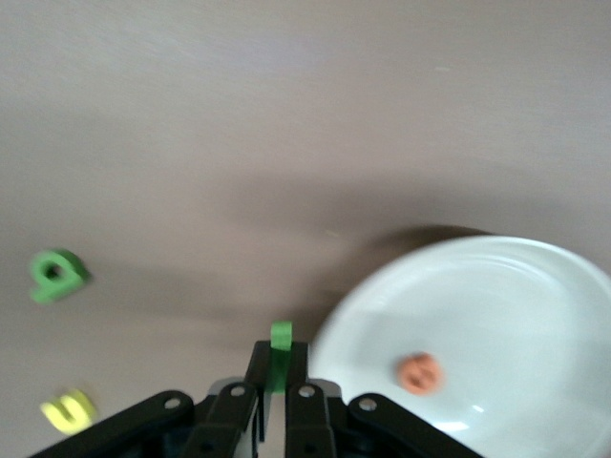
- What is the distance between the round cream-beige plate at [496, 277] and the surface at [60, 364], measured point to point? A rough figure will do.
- about 275mm
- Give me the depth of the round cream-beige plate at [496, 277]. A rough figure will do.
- about 216mm
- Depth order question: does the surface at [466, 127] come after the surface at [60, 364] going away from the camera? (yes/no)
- no
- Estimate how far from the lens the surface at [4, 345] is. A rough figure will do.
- about 228mm
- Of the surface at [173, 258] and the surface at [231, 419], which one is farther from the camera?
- the surface at [173, 258]
